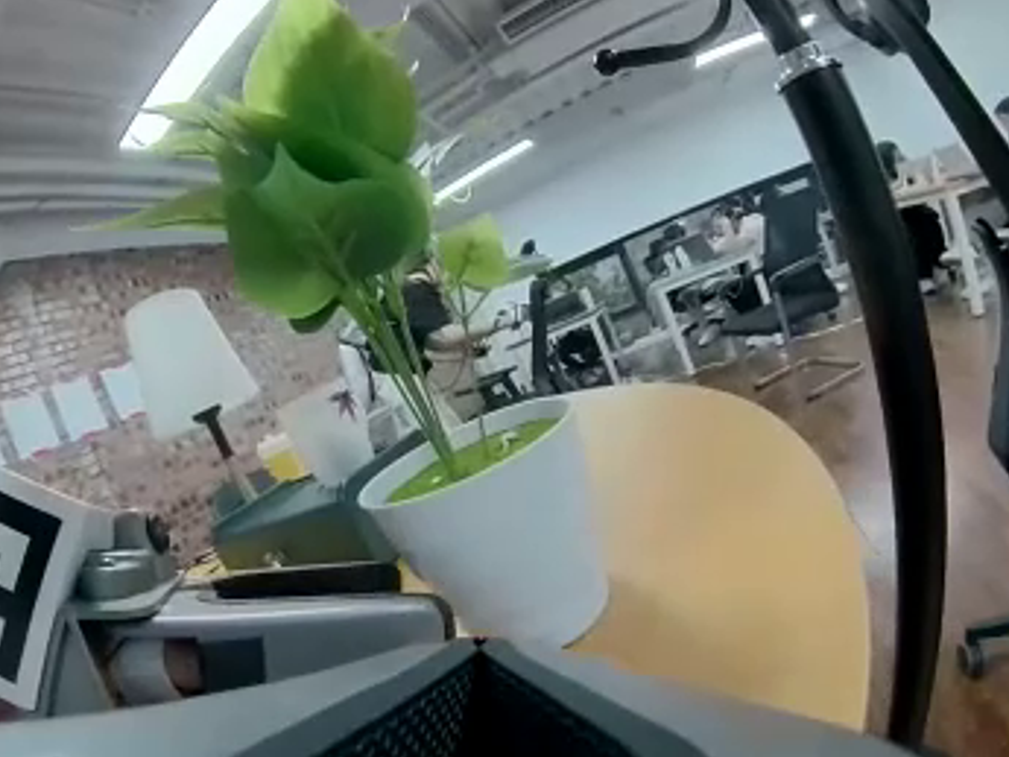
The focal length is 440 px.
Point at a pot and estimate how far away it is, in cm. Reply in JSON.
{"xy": [498, 527], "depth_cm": 15.2}
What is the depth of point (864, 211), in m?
0.226
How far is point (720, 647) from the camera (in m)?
0.151
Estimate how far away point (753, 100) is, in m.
3.495
